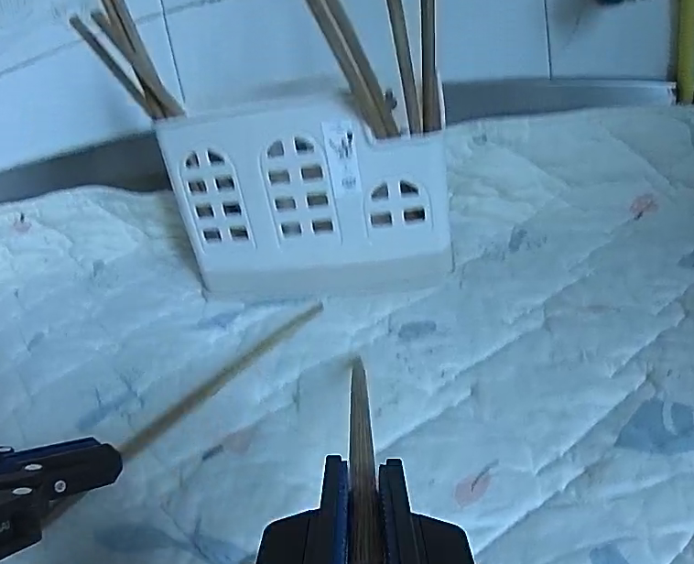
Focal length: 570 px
What's the spatial distance between the spot at pixel (527, 335) and the spot at pixel (178, 57), in cm? Leave out the unit.

39.3

Looking at this photo, is the spot at pixel (178, 57) or the spot at pixel (389, 319) farther from where the picture was taken?

spot at pixel (178, 57)

Can you tell me which is farther away, the spot at pixel (82, 46) or the spot at pixel (179, 390)?

spot at pixel (82, 46)

